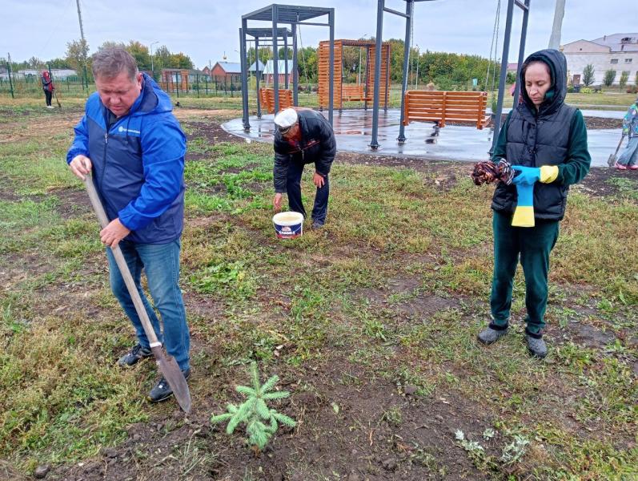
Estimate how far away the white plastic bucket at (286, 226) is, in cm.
454.7
